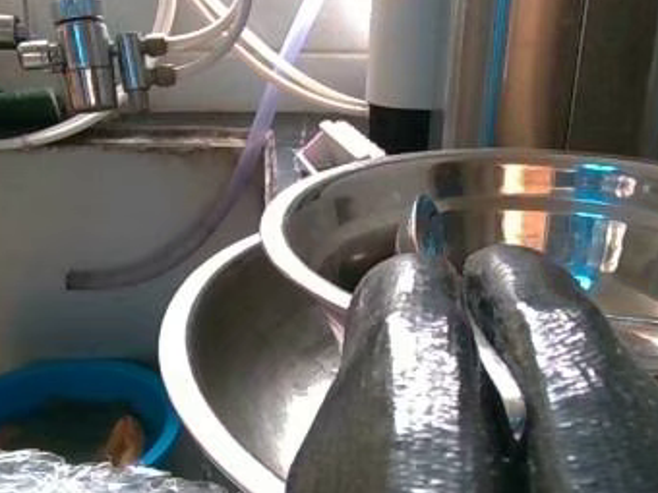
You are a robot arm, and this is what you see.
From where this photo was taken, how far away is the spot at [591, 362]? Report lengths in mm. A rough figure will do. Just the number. 68
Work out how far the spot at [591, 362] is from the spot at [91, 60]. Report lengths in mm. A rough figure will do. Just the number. 330
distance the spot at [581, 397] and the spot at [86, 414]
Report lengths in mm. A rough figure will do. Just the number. 493
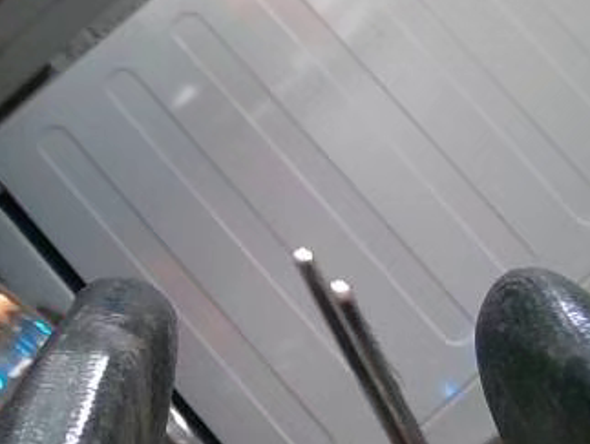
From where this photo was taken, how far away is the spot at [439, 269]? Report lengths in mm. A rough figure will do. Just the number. 626
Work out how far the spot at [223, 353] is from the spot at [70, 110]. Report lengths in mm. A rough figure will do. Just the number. 247
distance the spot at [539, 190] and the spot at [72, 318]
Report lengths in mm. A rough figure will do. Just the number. 605
